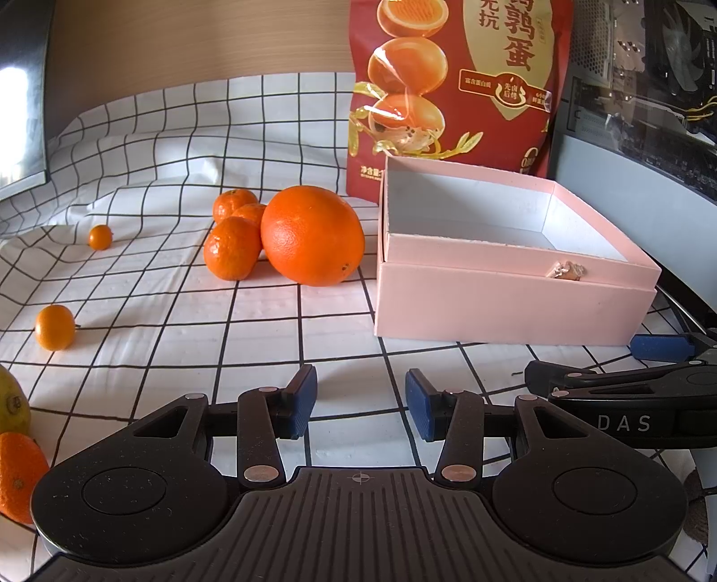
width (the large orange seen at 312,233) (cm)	6.9
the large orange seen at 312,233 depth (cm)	20.7
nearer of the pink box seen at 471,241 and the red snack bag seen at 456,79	pink box
